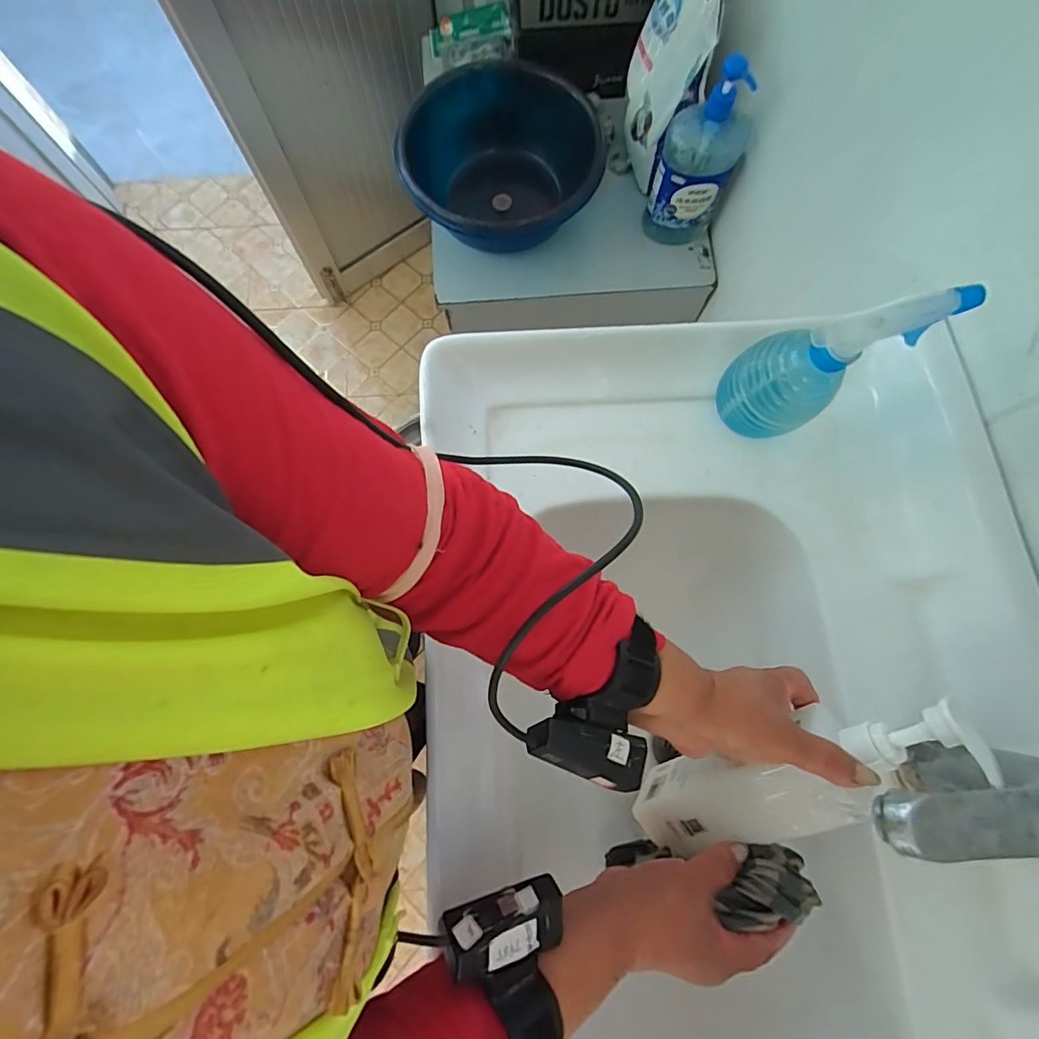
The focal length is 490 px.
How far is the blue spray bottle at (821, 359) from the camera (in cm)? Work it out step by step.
Endpoints: (746, 437), (976, 284)
Real size ≈ 21.7 cm
Apparent size = √((976 - 746)² + (437 - 284)²) = 276 px
Distance = focal length · real size / apparent size = 490 · 21.7 / 276 = 38.5 cm
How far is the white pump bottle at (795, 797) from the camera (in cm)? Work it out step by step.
Endpoints: (634, 818), (972, 727)
Real size ≈ 25.9 cm
Apparent size = √((972 - 634)² + (818 - 727)²) = 350 px
Distance = focal length · real size / apparent size = 490 · 25.9 / 350 = 36.3 cm
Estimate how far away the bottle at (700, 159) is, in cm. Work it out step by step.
Endpoints: (746, 57), (653, 239)
Real size ≈ 32.1 cm
Apparent size = √((746 - 653)² + (239 - 57)²) = 204 px
Distance = focal length · real size / apparent size = 490 · 32.1 / 204 = 77.1 cm
